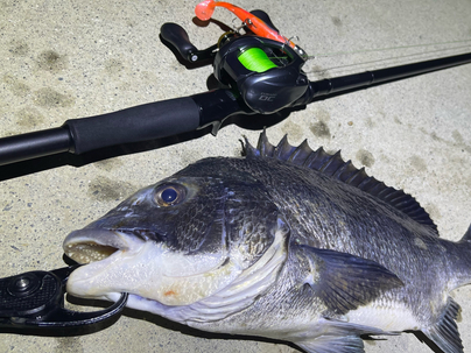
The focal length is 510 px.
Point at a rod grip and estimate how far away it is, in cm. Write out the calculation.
Location: (134, 125)
Opposite edges: (71, 136), (199, 111)
Apparent size = sqrt((199 - 71)^2 + (136 - 111)^2) = 130 px
Physical size: about 10.9 cm
Distance from the camera = focal length * physical size / apparent size = 510 * 10.9 / 130 = 42.8 cm
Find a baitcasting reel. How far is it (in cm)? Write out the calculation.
Location: (248, 58)
Opposite edges: (168, 22), (306, 90)
Apparent size = sqrt((306 - 168)^2 + (90 - 22)^2) = 154 px
Physical size: about 13.8 cm
Distance from the camera = focal length * physical size / apparent size = 510 * 13.8 / 154 = 45.7 cm
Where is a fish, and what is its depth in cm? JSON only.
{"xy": [290, 253], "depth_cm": 39.9}
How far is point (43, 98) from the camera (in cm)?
46.2
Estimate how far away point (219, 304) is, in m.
0.377
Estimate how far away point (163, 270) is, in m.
0.359
